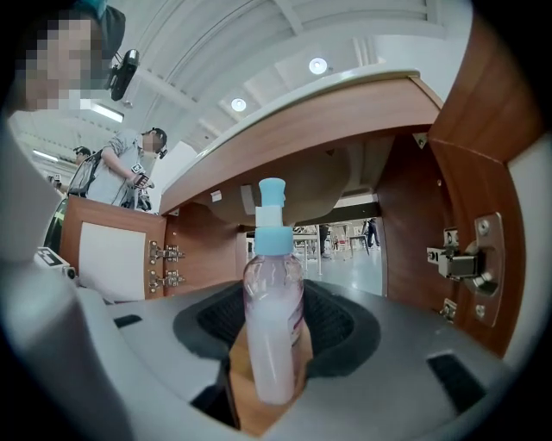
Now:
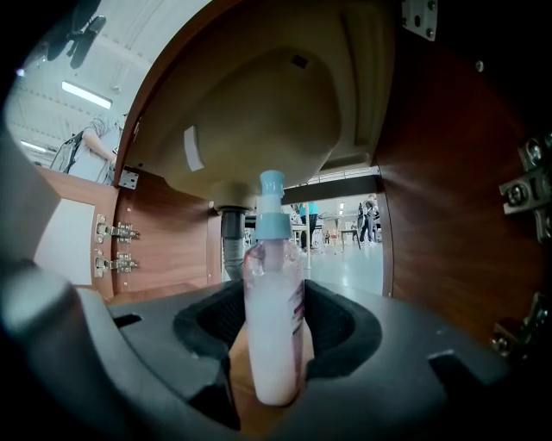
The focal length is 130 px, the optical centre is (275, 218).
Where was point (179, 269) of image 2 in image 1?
[215, 280]
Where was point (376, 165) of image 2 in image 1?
[377, 195]
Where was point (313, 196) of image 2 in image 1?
[327, 220]
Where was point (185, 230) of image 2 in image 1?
[219, 247]
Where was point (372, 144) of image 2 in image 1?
[373, 182]
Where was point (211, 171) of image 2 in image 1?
hidden
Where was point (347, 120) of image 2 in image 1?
[355, 171]
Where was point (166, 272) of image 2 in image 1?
[205, 284]
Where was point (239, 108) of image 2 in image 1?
[288, 181]
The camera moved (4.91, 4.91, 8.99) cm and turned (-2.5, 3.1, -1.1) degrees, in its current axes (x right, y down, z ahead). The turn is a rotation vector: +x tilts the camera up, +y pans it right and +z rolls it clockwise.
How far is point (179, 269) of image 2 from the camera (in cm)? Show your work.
In image 1: (215, 280)
Lens distortion: too large to triangulate
Depth by eye: about 34.4 cm
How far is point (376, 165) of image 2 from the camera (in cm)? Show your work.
In image 1: (377, 195)
Lens distortion: too large to triangulate
Depth by eye: about 24.8 cm
